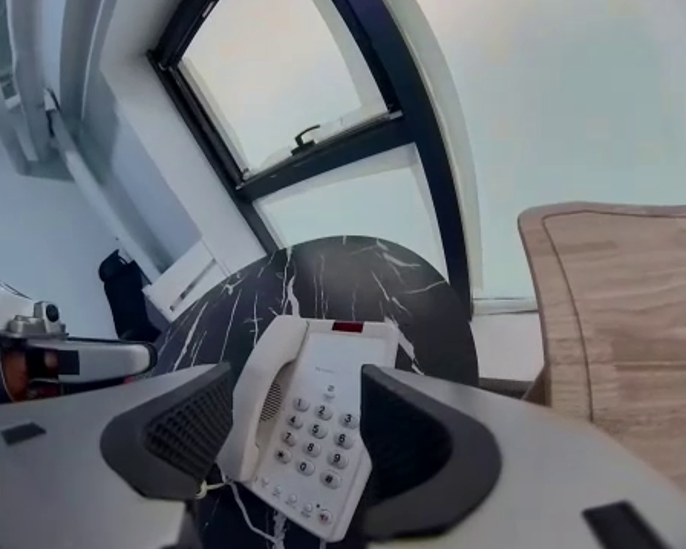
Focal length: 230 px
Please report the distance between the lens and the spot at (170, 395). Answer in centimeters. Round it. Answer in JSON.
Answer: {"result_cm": 5}
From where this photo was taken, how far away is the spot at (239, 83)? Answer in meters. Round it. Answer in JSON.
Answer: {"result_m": 0.70}
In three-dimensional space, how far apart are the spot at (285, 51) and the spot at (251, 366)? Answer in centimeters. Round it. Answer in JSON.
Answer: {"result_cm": 93}
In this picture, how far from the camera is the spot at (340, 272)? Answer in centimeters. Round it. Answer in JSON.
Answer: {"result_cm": 48}
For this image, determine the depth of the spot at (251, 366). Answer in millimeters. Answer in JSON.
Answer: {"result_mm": 234}
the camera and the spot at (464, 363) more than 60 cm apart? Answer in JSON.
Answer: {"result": false}
